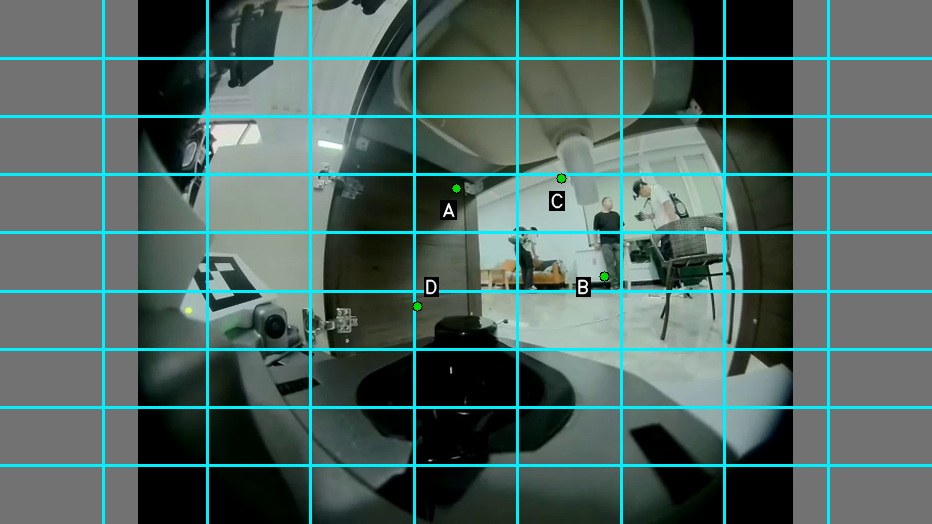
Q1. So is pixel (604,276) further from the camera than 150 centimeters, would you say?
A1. Yep

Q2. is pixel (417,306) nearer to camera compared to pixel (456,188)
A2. Yep

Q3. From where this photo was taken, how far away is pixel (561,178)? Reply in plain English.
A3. I'd say 321.0 centimeters.

